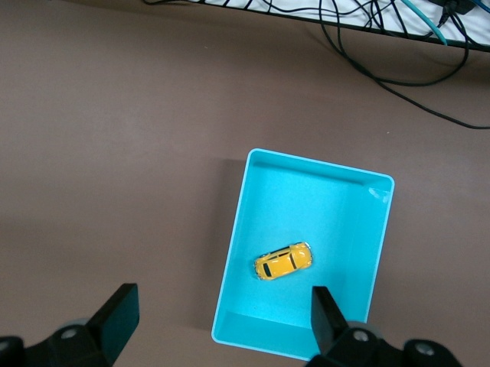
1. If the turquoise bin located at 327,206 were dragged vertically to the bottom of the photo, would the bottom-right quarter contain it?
yes
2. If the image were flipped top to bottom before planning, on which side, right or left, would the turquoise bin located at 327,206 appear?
right
